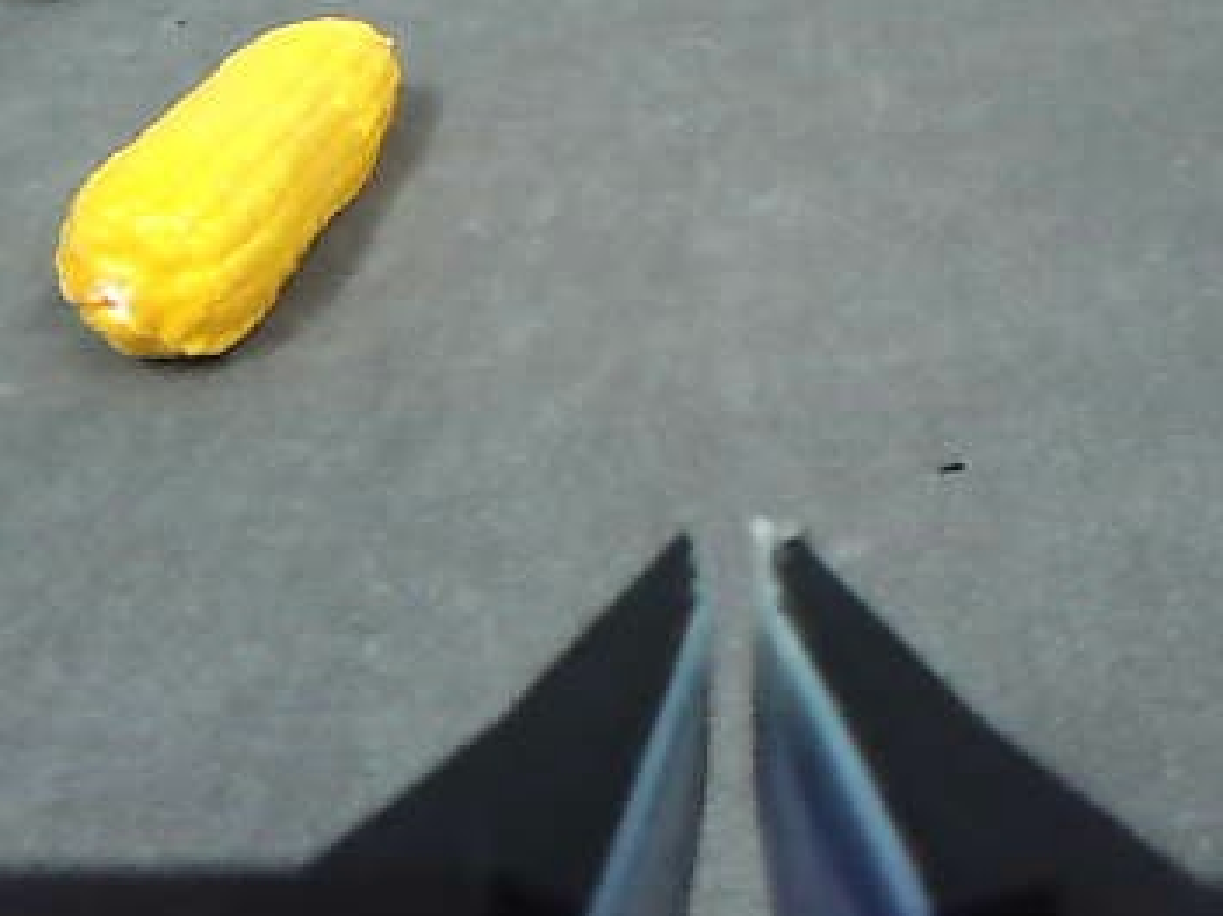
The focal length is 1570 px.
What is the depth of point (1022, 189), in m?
0.39
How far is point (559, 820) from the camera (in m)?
0.08
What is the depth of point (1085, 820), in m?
0.09
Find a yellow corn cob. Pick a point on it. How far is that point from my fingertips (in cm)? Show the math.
Where the fingertips would meet: at (748, 569), depth ≈ 13.4 cm
Yellow corn cob: at (182, 238), depth ≈ 33.3 cm
Ahead = object depth − fingertip depth = 33.3 − 13.4 = 19.9 cm
Right of the fingertips ≈ -12.0 cm
Down from the fingertips ≈ -3.2 cm
Straight-line distance = √(ahead² + right² + down²) = √(19.9² + (-12.0)² + (-3.2)²) = 23.5 cm
